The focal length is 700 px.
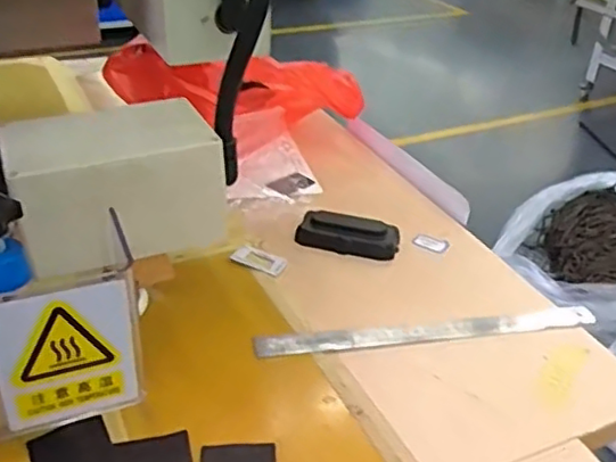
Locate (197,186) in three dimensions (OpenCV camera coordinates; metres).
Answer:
(-0.085, -0.035, 0.544)

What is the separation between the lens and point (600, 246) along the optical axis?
1.984 metres

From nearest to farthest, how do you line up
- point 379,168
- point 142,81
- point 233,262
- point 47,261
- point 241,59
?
point 47,261 → point 241,59 → point 233,262 → point 142,81 → point 379,168

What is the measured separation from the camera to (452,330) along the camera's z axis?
2.090 feet

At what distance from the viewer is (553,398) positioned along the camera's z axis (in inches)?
22.80

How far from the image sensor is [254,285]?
27.55 inches

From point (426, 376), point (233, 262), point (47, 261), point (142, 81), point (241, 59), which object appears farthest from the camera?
point (142, 81)

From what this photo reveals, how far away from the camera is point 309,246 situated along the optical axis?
2.451 ft

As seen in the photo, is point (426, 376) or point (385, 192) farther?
point (385, 192)

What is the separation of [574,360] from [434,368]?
0.423ft

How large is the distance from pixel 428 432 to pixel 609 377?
178 mm

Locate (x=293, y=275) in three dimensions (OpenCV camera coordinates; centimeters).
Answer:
(-1.5, 4.6, 70.6)

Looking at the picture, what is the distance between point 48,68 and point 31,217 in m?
0.709

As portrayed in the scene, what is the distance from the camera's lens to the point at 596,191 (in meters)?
2.219

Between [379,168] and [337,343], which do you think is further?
[379,168]

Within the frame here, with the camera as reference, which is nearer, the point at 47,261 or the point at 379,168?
the point at 47,261

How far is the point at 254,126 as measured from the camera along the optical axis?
2.871 feet

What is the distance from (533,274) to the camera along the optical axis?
1932 millimetres

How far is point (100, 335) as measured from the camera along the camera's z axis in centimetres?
43.0

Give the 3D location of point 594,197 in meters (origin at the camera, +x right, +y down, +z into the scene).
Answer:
(0.903, -0.105, 2.188)

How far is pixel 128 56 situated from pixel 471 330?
536mm

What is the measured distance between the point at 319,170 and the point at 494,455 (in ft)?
1.587

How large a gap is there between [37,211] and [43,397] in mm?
120
